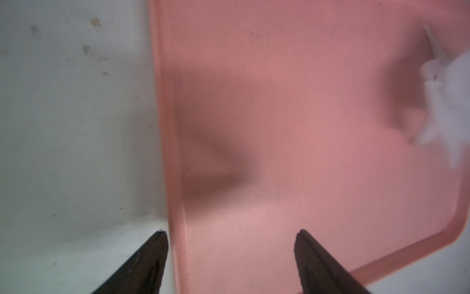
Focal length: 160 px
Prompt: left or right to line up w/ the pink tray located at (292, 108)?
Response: Right

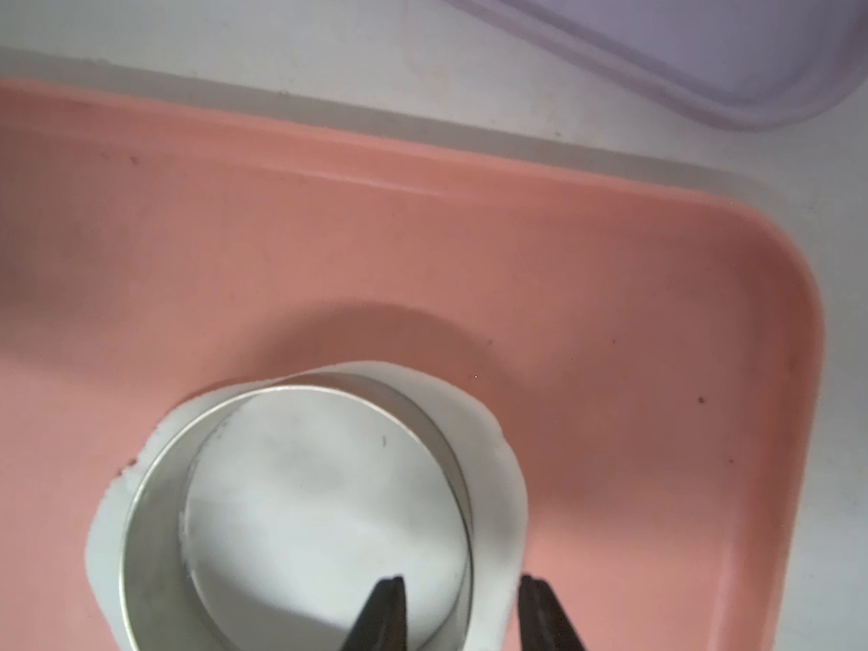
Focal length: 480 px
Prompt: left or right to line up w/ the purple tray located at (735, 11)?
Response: Right

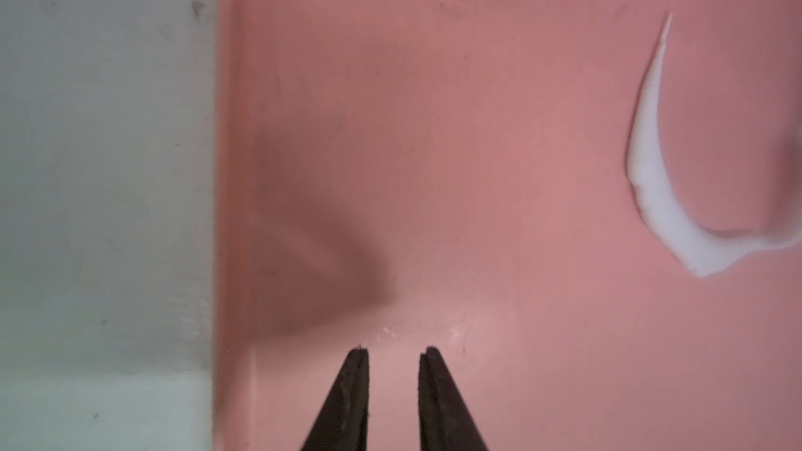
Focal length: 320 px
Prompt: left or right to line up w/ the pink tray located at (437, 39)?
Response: Right

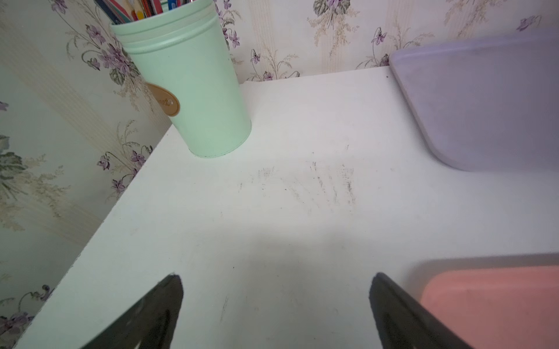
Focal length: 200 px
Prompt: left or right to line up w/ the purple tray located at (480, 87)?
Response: Right

